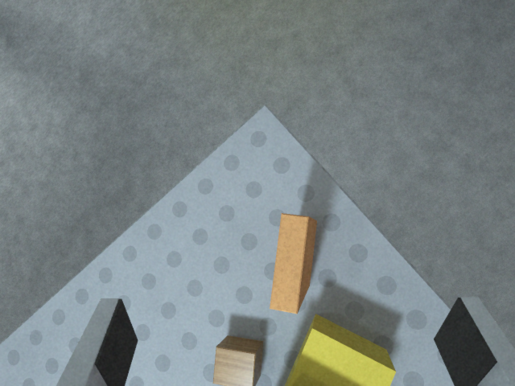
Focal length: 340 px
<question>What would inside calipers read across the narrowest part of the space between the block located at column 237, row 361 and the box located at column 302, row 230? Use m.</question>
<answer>0.061</answer>
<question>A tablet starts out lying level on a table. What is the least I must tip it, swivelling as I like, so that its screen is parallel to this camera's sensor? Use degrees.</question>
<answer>14</answer>
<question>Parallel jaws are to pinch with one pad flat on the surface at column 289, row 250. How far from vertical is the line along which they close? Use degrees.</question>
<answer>0</answer>
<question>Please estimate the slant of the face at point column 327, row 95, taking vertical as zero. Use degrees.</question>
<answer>90</answer>
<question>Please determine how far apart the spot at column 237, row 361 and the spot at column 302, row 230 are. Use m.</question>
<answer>0.151</answer>
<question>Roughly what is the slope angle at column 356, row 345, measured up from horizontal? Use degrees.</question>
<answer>90</answer>
